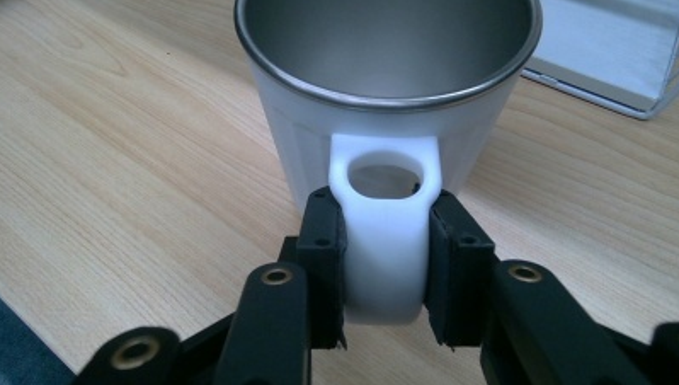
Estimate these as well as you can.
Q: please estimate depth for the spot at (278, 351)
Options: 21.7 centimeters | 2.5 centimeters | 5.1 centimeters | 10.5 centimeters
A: 5.1 centimeters
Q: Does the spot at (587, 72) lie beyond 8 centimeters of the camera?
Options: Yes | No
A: Yes
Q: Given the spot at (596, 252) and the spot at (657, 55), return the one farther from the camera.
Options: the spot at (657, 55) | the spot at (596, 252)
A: the spot at (657, 55)
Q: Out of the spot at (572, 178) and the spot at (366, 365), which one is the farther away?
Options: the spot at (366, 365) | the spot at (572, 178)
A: the spot at (572, 178)
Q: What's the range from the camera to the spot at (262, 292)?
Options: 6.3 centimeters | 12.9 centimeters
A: 6.3 centimeters
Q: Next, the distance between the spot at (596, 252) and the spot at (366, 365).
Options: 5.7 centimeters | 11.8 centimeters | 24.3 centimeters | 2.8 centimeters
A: 11.8 centimeters
